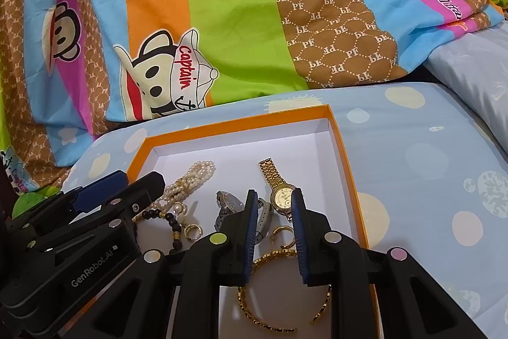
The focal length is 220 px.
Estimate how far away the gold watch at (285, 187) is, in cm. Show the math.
True size ≈ 1.7 cm
Edge pixels: (271, 191), (293, 185)
Size in pixels = sqrt((293 - 271)^2 + (191 - 185)^2) = 23 px
Depth = focal length * true size / size in pixels = 220 * 1.7 / 23 = 16.3 cm
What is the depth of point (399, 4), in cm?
26.1
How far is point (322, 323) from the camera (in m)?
0.093
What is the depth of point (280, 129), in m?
0.209
